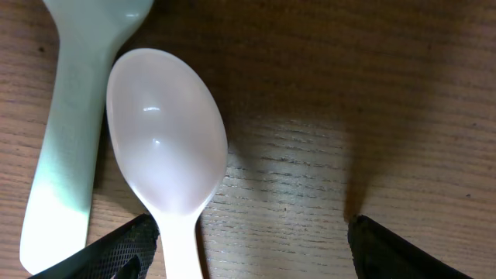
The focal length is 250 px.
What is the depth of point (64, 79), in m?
0.07
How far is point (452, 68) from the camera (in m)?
0.07
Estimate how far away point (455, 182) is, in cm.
9.1
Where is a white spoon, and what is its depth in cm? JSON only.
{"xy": [166, 126], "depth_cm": 6.7}
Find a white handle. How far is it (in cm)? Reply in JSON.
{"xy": [184, 248], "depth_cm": 9.8}
